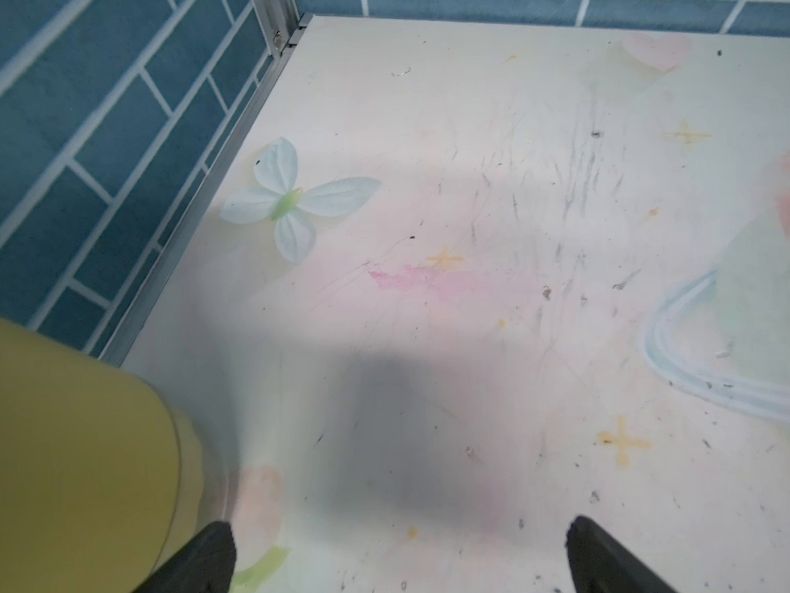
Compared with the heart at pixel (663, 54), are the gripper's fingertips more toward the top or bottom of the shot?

The gripper's fingertips are nearer the bottom of the shot than the heart at pixel (663, 54).

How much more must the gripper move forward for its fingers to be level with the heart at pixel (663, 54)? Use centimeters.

28.7cm in the pointing direction.

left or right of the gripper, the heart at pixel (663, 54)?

Going by the photo, right.

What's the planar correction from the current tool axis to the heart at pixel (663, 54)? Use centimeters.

Shift 21.9cm right and 14.4cm up.

